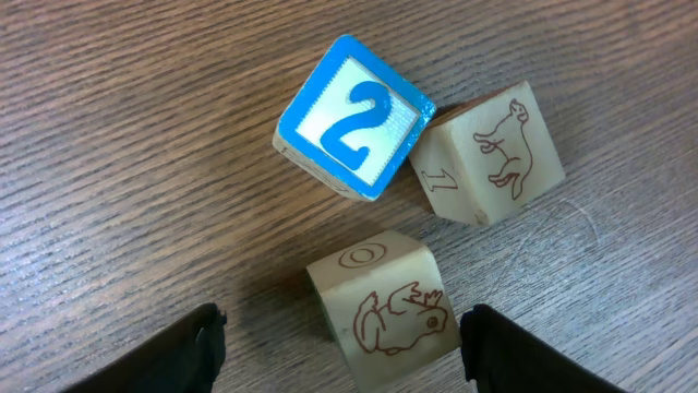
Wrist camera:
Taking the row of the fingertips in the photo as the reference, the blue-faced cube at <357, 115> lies above it.
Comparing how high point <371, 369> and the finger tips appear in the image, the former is lower.
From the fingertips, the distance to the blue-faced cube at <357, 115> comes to 5.4 cm.
